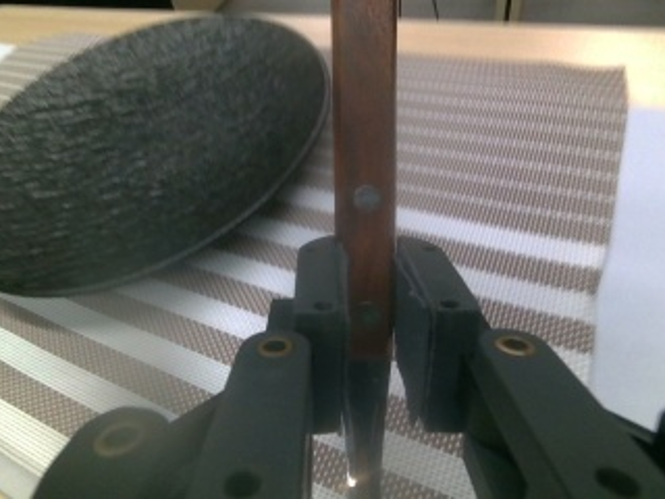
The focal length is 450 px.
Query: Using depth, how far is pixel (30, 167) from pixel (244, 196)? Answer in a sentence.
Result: It comes to 14.0 cm.
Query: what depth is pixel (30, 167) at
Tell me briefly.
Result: About 24.3 cm from the camera.
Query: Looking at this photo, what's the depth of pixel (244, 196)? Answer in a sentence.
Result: Pixel (244, 196) sits about 19.0 cm away.
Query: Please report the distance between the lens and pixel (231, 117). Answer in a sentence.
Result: That's 24.1 cm.
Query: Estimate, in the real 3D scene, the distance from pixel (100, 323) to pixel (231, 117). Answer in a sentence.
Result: That's roughly 12.3 cm.
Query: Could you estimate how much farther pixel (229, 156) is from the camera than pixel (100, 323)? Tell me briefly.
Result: 3.5 cm.
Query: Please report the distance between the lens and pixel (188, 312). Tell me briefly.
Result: 18.2 cm.
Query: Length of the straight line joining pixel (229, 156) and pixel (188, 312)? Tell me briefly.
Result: Approximately 8.2 cm.
